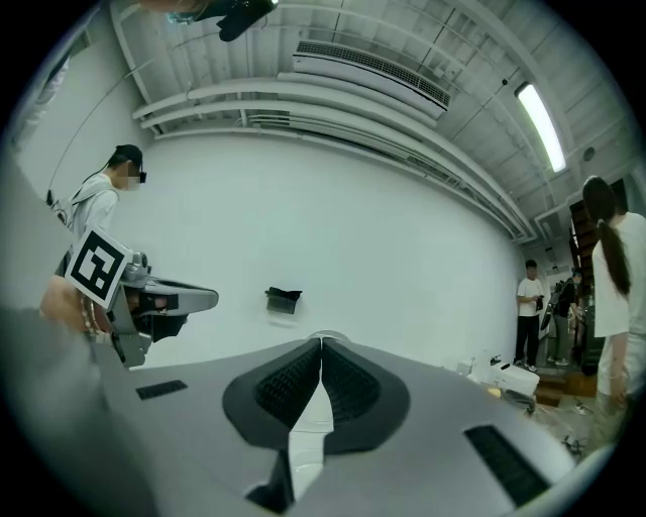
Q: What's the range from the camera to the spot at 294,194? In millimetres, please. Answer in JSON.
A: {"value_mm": 1145}
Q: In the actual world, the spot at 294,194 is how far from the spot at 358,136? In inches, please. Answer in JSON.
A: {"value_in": 37.0}
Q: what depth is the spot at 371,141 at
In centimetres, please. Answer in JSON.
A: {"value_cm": 129.3}
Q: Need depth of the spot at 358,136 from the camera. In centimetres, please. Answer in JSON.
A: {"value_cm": 126.3}
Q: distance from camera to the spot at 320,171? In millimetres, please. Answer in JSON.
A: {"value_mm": 1262}
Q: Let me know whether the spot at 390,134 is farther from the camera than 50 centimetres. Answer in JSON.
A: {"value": true}
